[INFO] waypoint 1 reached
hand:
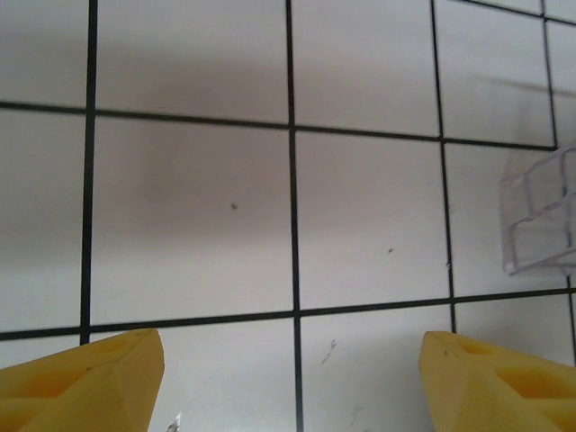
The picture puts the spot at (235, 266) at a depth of 17.9 centimeters.
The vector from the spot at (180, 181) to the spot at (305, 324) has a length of 9.8 centimeters.
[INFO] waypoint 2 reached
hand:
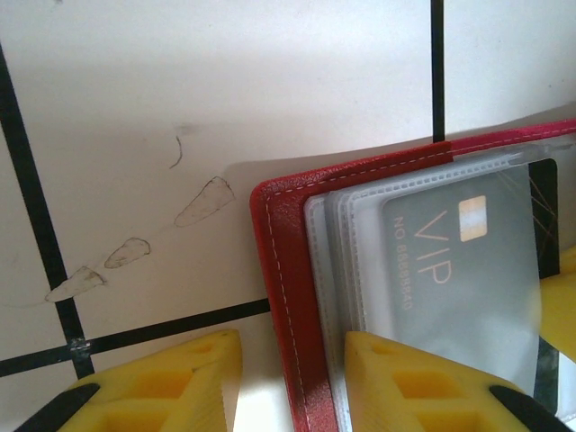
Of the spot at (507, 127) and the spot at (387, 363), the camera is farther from the spot at (507, 127).
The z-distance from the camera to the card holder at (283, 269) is 8.4 centimeters.
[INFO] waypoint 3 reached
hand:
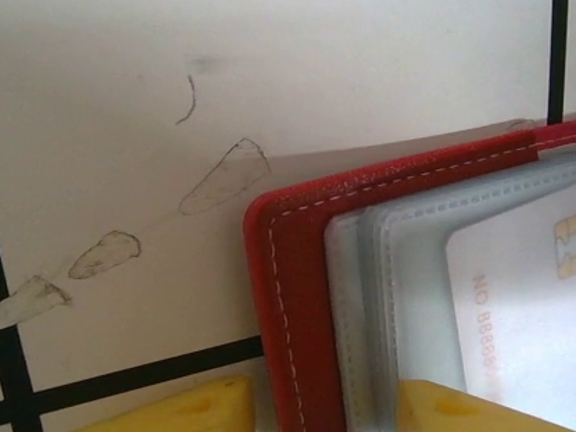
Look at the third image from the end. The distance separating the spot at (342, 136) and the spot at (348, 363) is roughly 12.6 centimeters.
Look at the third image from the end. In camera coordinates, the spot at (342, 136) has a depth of 20.4 centimeters.
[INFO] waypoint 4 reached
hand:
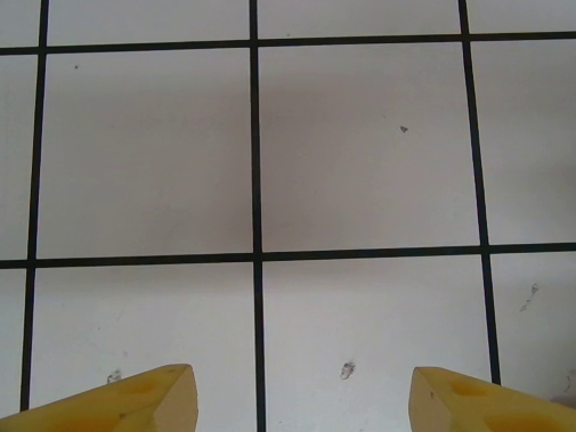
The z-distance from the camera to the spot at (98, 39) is 21.5 centimeters.
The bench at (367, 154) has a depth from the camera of 20.3 centimeters.
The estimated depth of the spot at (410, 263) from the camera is 19.5 centimeters.
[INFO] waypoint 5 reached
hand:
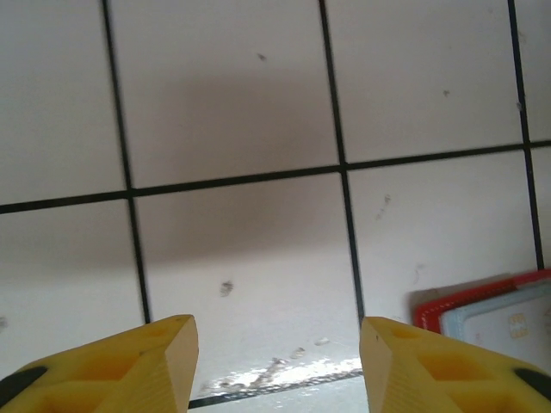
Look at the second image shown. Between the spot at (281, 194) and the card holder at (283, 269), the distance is 1.8 centimeters.
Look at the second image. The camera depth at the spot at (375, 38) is 8.7 centimeters.
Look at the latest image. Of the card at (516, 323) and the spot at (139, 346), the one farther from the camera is the card at (516, 323).
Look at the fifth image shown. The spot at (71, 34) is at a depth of 14.9 centimeters.
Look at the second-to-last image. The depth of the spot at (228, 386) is 18.8 centimeters.
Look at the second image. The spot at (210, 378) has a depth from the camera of 6.6 centimeters.
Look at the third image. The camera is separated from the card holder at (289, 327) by 8.7 centimeters.
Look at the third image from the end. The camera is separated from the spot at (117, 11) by 7.4 centimeters.
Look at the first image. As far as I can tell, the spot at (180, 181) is 17.5 centimeters from the camera.
